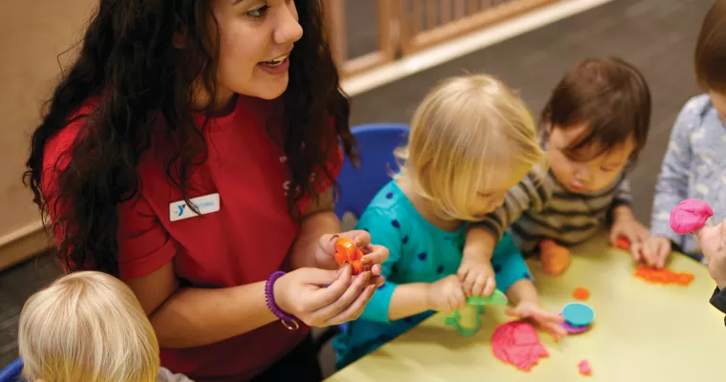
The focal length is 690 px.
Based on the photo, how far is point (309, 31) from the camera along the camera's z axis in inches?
42.4

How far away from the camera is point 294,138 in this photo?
3.71ft

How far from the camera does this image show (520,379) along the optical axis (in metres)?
1.07

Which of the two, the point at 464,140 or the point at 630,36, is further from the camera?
the point at 630,36

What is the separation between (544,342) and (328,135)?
51 cm

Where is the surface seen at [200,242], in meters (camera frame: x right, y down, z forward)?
(-0.25, 0.08, 1.05)

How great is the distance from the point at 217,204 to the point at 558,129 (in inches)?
26.2

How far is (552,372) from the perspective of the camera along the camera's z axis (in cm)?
108

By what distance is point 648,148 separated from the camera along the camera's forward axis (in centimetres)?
282

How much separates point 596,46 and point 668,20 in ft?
1.83

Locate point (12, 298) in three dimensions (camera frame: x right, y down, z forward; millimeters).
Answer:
(-1078, 331, 2111)

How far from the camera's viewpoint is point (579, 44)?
140 inches

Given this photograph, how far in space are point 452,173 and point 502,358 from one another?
312mm

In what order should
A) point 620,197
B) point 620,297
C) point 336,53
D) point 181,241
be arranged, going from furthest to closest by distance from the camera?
1. point 336,53
2. point 620,197
3. point 620,297
4. point 181,241

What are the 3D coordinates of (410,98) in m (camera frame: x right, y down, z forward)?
(0.22, -0.43, 3.21)

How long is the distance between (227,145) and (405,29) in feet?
8.09

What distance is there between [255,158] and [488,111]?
1.28ft

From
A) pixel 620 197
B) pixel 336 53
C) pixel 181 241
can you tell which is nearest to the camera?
pixel 181 241

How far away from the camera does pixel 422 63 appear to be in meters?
3.46

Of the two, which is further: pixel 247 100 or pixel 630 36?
pixel 630 36

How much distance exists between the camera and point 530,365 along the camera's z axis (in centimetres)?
109

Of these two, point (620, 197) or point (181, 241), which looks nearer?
point (181, 241)

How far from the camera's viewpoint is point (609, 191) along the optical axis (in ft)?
4.66
